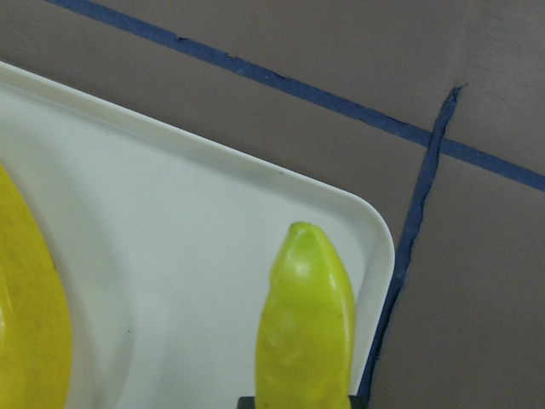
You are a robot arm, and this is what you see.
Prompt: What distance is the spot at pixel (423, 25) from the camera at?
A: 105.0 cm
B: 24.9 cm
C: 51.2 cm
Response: B

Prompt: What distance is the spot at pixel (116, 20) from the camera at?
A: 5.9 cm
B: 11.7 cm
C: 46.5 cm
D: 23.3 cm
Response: D

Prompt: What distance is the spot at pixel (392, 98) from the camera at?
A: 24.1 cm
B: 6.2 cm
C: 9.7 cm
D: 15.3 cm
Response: A

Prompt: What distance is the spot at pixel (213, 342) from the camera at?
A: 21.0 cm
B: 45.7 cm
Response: A

